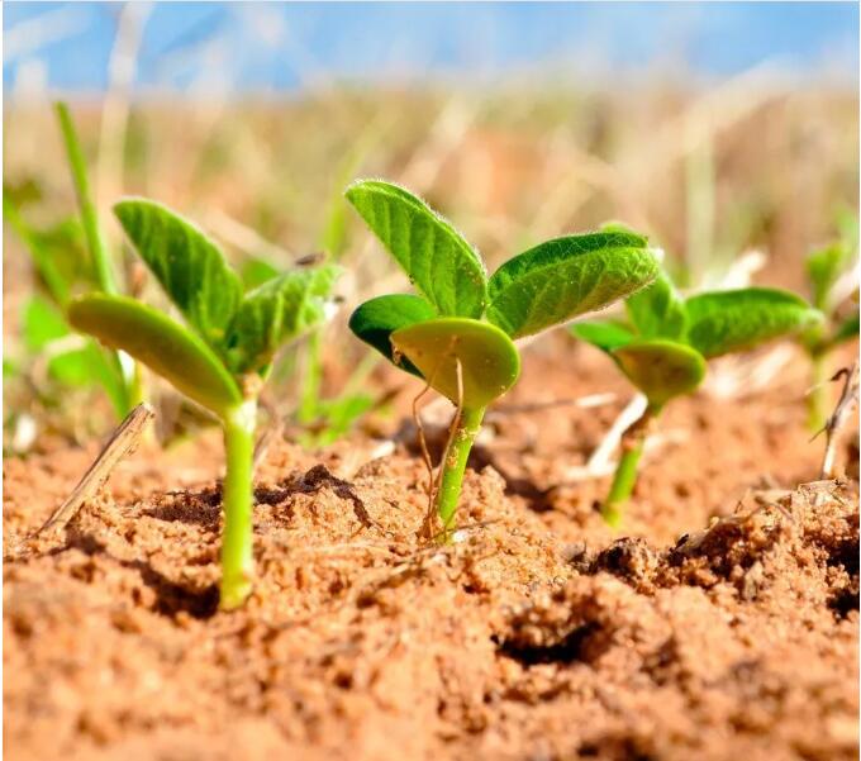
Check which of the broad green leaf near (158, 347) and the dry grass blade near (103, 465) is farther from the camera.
the dry grass blade
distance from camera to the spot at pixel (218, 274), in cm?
19.1 cm
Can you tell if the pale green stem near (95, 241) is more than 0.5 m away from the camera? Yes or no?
no
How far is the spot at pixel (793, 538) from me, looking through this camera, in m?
0.208 m
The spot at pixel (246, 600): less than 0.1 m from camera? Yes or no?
no
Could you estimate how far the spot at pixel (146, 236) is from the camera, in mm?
189 mm
